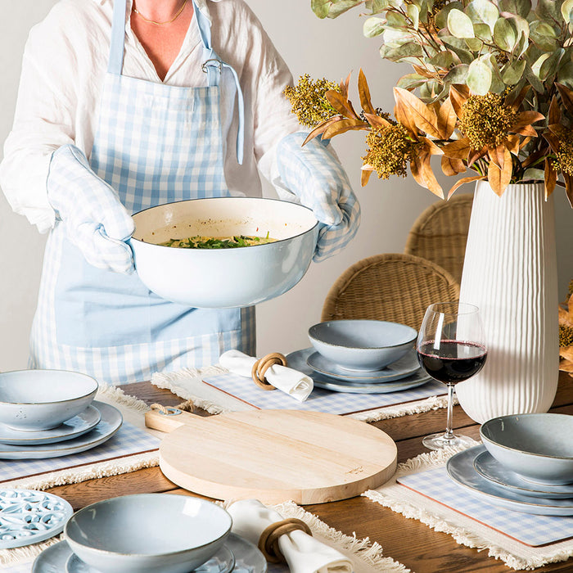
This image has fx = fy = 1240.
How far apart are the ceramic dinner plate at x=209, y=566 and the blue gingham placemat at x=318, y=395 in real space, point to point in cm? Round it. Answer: 66 cm
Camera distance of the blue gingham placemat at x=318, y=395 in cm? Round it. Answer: 209 cm
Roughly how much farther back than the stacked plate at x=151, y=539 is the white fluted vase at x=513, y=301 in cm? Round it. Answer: 39 cm
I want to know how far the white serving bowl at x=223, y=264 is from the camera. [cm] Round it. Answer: 196 cm
